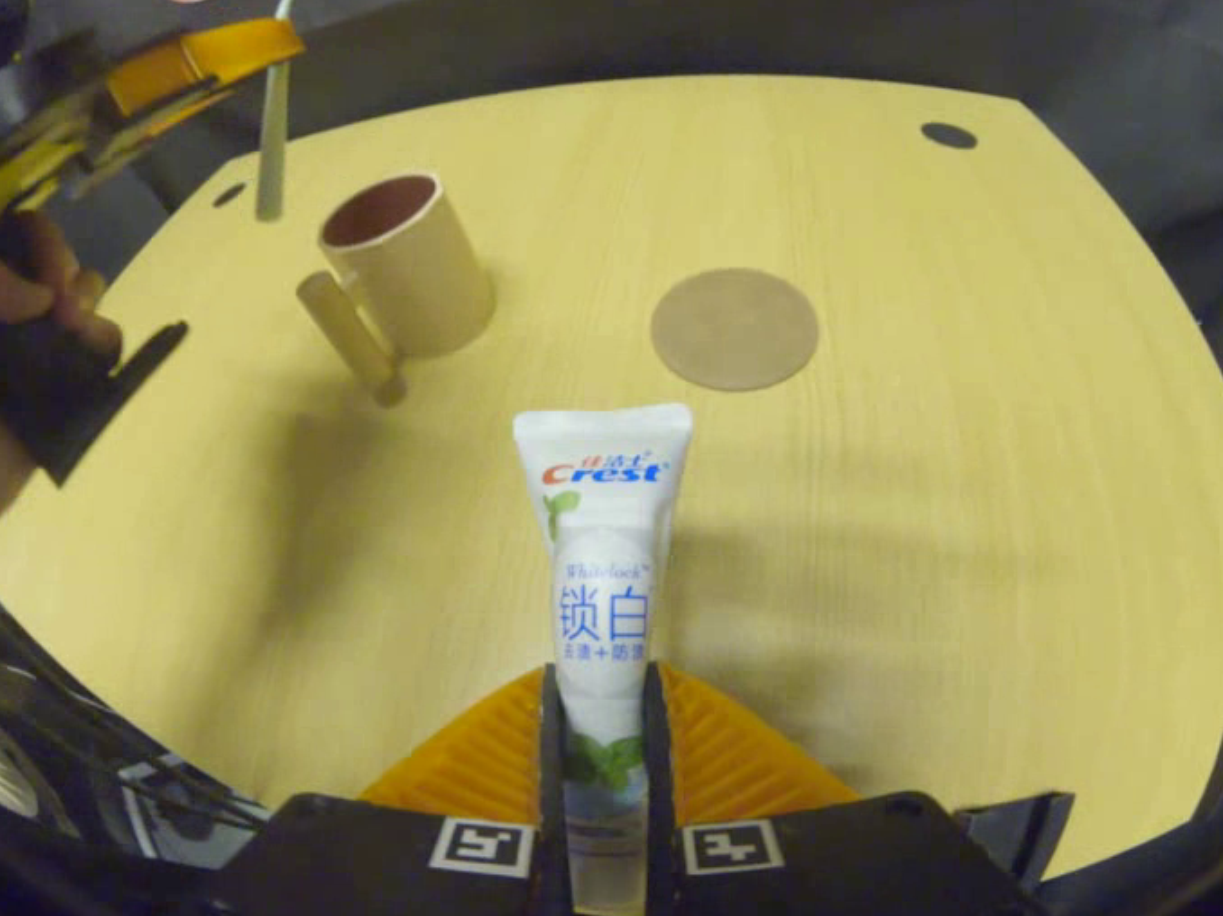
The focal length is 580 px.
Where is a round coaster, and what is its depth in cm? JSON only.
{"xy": [736, 329], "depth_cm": 29.8}
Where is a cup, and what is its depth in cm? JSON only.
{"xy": [406, 260], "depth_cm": 26.2}
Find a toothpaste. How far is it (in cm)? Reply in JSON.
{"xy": [603, 523], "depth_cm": 12.7}
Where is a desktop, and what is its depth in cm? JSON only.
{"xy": [993, 467], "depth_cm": 22.9}
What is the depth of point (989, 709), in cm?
16.8
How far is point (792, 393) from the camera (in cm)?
27.0
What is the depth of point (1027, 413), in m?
0.24
